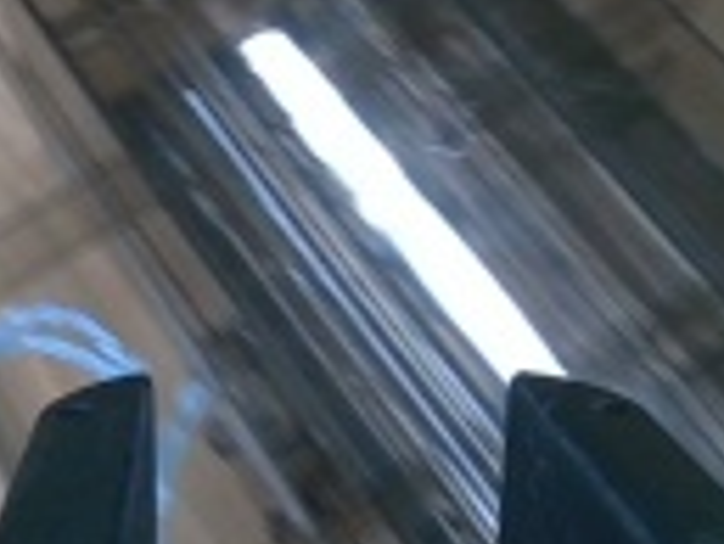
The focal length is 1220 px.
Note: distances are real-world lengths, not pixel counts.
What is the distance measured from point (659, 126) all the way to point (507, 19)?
49 millimetres

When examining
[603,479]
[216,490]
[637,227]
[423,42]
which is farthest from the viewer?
[423,42]

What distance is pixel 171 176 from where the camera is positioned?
1.010ft

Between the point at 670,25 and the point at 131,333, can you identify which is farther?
the point at 670,25

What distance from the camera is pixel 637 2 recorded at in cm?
33.5

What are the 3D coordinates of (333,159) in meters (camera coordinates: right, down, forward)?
(-0.008, -0.027, 0.309)

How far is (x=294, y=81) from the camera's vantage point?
0.321m

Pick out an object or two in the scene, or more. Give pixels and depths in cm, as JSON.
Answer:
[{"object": "box", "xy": [614, 165], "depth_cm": 30.9}]

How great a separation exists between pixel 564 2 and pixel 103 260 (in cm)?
13.9

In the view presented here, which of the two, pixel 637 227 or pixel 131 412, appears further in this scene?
pixel 637 227

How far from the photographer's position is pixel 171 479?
0.881ft

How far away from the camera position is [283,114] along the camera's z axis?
0.316 metres

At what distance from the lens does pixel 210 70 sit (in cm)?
32.3

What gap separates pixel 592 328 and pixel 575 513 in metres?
0.205

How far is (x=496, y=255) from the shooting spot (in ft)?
0.973

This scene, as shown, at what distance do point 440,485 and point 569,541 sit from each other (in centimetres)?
18.5

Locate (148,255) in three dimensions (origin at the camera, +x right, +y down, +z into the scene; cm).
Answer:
(-5.3, -0.4, 29.7)

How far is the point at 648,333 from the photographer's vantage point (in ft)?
0.940
